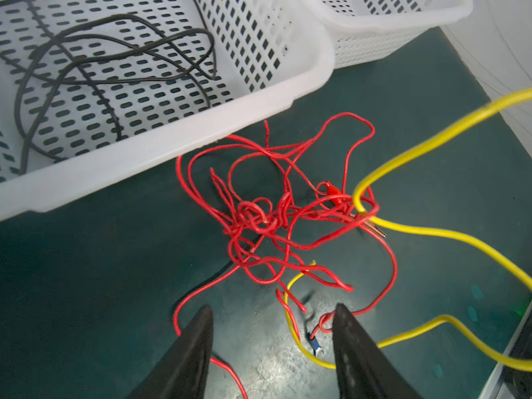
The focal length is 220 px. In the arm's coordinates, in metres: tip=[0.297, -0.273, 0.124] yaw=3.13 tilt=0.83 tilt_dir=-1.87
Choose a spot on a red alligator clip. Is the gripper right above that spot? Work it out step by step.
Red alligator clip: pixel (332, 190)
Where the gripper would land: (230, 295)
Gap right in the image: about 0.106 m
Gap up in the image: about 0.099 m
Image right, in the arm's axes = (cos(yaw), sin(yaw)) = (cos(3.13), sin(3.13)) = (-1.000, 0.012)
Image up, in the arm's axes = (-sin(yaw), cos(yaw)) = (-0.012, -1.000)
Move = gap right * image right + gap up * image up = 0.106 * (-1.000, 0.012) + 0.099 * (-0.012, -1.000) = (-0.107, -0.098) m
Target = tip + move = (0.297, -0.273) + (-0.107, -0.098) = (0.190, -0.371) m
Distance to move = sqrt((-0.107)^2 + (-0.098)^2) = 0.145 m
Lined up (within 0.02 m)? 0.145 >= 0.02, so no
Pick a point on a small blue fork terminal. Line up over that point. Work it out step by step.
Small blue fork terminal: pixel (316, 346)
Where the gripper would land: (230, 295)
Gap right in the image: about 0.083 m
Gap up in the image: about -0.045 m
Image right, in the arm's axes = (cos(yaw), sin(yaw)) = (cos(3.13), sin(3.13)) = (-1.000, 0.012)
Image up, in the arm's axes = (-sin(yaw), cos(yaw)) = (-0.012, -1.000)
Move = gap right * image right + gap up * image up = 0.083 * (-1.000, 0.012) + (-0.045) * (-0.012, -1.000) = (-0.082, 0.046) m
Target = tip + move = (0.297, -0.273) + (-0.082, 0.046) = (0.215, -0.227) m
Distance to move = sqrt((-0.082)^2 + 0.046^2) = 0.094 m
Lined up to begin with (within 0.02 m)? 0.094 >= 0.02, so no
